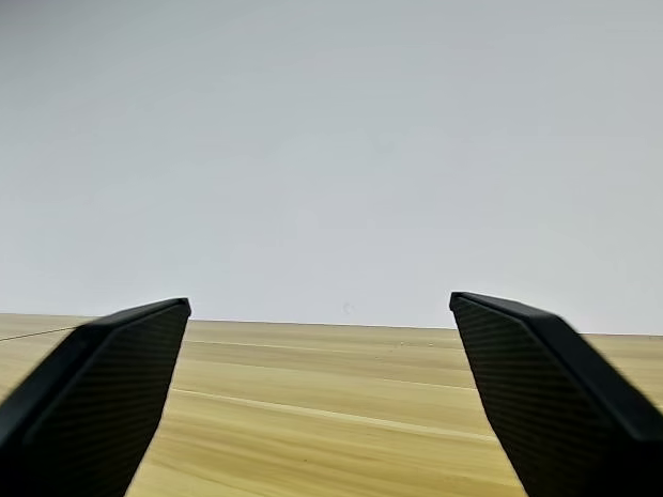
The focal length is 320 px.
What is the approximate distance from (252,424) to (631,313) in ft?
1.68

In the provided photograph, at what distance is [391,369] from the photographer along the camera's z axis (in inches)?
14.84

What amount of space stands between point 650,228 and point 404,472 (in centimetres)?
45.4

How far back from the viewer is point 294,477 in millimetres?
208

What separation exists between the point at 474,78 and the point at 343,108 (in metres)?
0.19

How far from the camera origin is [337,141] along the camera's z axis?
0.54m

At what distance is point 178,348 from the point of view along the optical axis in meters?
0.09

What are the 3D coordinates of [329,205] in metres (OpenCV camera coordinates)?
(-0.003, -0.073, 0.559)

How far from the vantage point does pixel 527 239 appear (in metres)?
0.47

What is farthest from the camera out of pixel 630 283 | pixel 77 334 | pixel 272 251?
pixel 272 251

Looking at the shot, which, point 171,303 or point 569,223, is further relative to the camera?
point 569,223

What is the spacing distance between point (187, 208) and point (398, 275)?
437 mm

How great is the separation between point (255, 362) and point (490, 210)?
0.40 m

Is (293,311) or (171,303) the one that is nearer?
(171,303)

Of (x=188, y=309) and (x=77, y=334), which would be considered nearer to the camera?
(x=77, y=334)

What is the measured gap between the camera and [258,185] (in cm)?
59.7

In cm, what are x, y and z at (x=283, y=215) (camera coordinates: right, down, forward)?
(-8.6, -6.0, 59.1)

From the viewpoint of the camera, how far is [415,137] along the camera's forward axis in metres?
0.49

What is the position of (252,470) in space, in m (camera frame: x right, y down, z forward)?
(-0.054, 0.153, 0.217)

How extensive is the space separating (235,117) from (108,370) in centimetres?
60.1

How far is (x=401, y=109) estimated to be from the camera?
1.624 ft

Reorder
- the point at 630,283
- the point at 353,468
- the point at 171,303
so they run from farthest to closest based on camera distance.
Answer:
the point at 630,283 > the point at 353,468 > the point at 171,303

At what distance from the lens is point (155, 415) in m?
0.08
